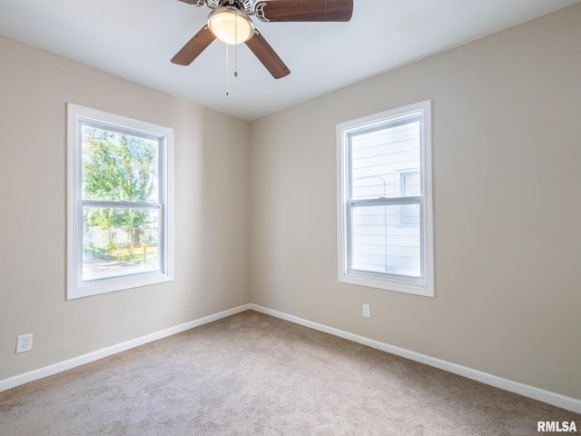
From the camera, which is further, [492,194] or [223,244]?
[223,244]

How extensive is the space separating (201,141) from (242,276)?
186cm

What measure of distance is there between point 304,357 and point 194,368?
37.8 inches

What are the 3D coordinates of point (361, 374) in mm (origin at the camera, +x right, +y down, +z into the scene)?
(576, 1267, 2320)

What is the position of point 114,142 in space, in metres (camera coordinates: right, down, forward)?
(-1.72, -0.74, 2.81)

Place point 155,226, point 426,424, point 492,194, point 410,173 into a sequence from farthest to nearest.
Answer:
point 155,226 → point 410,173 → point 492,194 → point 426,424

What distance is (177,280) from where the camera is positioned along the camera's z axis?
324cm

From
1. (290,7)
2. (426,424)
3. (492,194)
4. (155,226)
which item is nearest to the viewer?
(290,7)

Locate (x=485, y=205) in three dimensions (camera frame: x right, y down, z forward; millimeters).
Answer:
(1490, -94, 2195)

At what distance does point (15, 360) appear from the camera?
2182 millimetres

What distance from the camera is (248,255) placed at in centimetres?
404

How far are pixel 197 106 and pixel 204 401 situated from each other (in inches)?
119

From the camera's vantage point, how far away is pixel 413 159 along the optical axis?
263 cm

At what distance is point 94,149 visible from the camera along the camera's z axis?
2.68 meters

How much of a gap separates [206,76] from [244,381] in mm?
2725

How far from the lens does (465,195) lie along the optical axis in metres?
2.29

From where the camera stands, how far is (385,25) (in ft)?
6.81

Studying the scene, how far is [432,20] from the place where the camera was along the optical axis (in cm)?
203

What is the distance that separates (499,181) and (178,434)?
2738mm

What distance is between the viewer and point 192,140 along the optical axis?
3.38m

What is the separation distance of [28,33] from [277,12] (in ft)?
6.51

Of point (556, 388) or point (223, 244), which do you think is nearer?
point (556, 388)
